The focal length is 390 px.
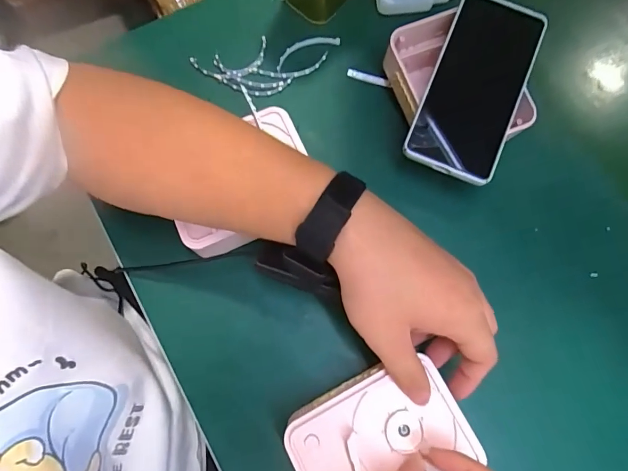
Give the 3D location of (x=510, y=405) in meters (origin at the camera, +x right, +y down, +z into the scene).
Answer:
(0.233, 0.201, 0.464)

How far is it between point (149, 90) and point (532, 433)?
51.8 cm

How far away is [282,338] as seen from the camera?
1.145ft

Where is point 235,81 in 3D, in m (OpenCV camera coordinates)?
(-0.080, -0.157, 0.403)

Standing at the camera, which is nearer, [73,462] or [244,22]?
[73,462]

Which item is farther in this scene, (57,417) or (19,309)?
(57,417)

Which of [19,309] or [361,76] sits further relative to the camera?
[361,76]

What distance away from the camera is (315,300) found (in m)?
0.349

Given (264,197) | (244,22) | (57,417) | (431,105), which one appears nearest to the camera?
(264,197)

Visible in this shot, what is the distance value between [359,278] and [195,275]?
17.2cm

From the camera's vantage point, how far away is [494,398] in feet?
1.562

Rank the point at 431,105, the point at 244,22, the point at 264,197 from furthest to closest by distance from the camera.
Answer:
the point at 244,22
the point at 431,105
the point at 264,197

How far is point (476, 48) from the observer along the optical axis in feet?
1.147

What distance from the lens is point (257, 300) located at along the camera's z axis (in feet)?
1.156

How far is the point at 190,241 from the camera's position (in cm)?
32.7

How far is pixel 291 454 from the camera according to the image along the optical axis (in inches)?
11.36

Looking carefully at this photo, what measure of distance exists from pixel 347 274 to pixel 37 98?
0.780 ft

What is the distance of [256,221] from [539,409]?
0.404 m

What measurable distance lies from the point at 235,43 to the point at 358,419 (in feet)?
1.253

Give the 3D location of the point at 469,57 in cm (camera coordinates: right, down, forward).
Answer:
(14.0, -16.1, 35.3)

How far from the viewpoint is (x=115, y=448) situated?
1.148ft

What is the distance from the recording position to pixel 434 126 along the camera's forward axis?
0.392 metres

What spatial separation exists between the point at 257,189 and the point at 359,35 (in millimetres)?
247
